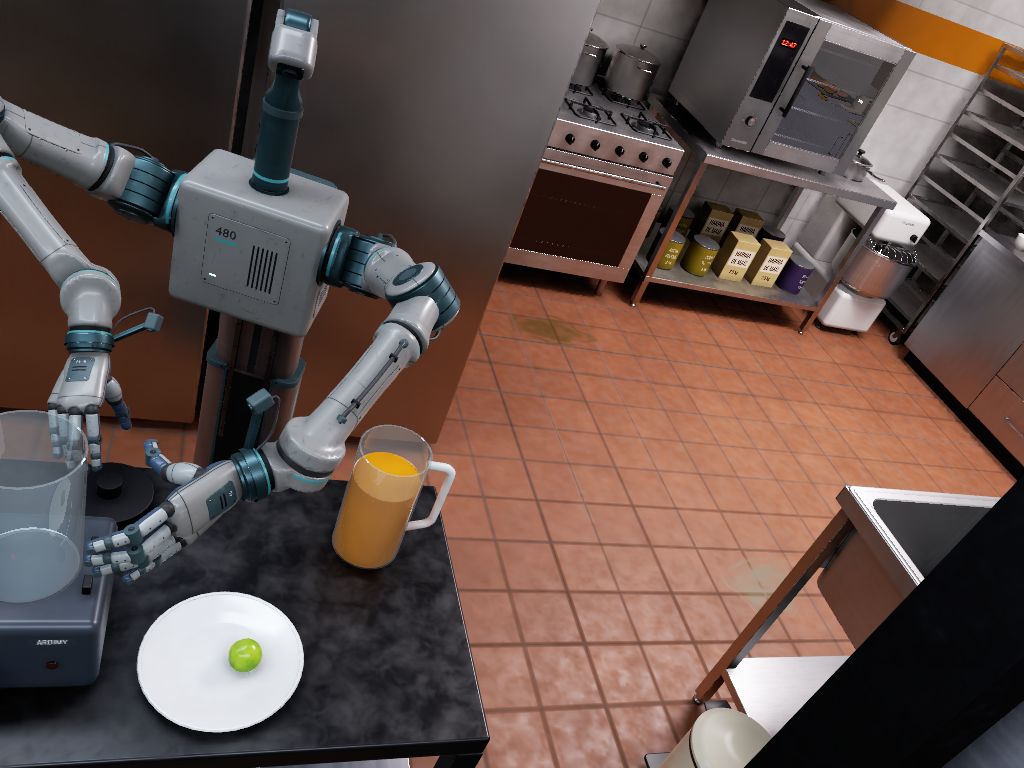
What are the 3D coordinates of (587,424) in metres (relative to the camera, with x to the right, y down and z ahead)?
(0.314, 0.168, 3.429)

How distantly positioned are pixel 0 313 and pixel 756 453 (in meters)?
2.912

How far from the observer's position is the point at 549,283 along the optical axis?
4301mm

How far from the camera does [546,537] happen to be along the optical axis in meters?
2.832

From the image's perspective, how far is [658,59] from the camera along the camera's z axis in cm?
404.7

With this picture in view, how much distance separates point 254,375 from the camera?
5.973ft

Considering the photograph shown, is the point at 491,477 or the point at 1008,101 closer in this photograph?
the point at 491,477

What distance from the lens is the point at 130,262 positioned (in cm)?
224.4

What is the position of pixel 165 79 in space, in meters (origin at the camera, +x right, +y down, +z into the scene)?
(-0.826, -0.726, 1.966)

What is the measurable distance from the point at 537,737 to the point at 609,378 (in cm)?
186.4

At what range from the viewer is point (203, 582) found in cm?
122.2

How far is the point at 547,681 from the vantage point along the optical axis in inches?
93.53

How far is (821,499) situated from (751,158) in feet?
5.534

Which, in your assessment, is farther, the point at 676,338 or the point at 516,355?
the point at 676,338

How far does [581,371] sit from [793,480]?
1042 millimetres

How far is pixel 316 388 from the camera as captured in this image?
266.8 centimetres

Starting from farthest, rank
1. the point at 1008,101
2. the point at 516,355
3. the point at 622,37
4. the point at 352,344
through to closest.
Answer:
the point at 1008,101
the point at 622,37
the point at 516,355
the point at 352,344

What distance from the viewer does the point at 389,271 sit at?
4.351 ft

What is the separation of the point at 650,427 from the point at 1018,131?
10.856 feet

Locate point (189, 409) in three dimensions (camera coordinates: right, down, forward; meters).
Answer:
(-1.019, 0.081, 2.606)

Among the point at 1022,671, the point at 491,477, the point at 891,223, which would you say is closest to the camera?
the point at 1022,671

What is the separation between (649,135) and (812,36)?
812 mm
